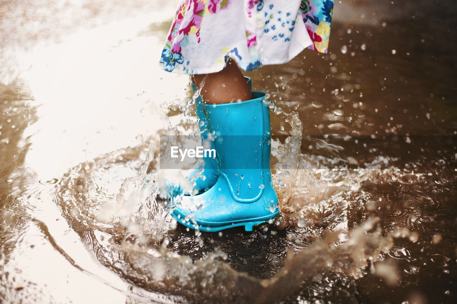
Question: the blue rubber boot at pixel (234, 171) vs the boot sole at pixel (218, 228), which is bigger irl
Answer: The blue rubber boot

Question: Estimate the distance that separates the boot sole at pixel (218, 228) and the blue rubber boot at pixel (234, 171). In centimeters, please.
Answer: 10.0 centimetres

